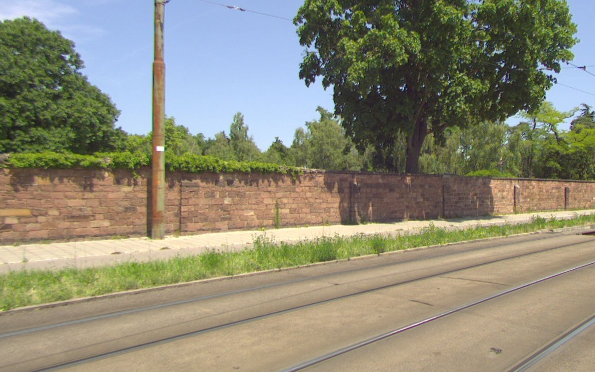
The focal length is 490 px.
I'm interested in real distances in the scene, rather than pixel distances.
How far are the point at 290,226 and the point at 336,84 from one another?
22.5 feet

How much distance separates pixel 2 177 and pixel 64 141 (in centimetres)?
3707

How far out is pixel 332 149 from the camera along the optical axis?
77.7m

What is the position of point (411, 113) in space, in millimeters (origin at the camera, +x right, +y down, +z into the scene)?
(4541, -2764, 19001)

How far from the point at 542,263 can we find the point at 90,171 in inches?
431

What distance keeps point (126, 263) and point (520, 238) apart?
433 inches

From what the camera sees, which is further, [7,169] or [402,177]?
[402,177]

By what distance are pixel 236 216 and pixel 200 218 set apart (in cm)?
124

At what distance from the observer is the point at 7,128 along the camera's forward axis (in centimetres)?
4799

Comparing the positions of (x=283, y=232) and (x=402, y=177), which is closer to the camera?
(x=283, y=232)

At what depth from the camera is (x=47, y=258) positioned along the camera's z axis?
33.9ft

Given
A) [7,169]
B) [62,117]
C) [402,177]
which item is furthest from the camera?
[62,117]

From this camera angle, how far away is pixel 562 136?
211 feet

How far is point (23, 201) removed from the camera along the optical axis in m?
12.3

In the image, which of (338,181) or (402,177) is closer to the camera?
(338,181)

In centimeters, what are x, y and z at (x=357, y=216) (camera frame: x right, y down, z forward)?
(238, 116, 1896)

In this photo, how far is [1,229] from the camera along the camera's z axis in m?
12.1

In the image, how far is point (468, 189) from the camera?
24.0 metres

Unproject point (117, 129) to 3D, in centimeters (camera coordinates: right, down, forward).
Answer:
(-1938, -599, 5626)

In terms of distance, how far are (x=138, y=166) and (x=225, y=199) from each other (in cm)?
283

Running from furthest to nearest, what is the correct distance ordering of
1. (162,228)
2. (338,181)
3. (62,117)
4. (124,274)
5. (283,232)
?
(62,117) > (338,181) > (283,232) > (162,228) > (124,274)

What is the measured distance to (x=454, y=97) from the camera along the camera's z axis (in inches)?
774

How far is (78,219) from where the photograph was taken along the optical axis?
42.7 ft
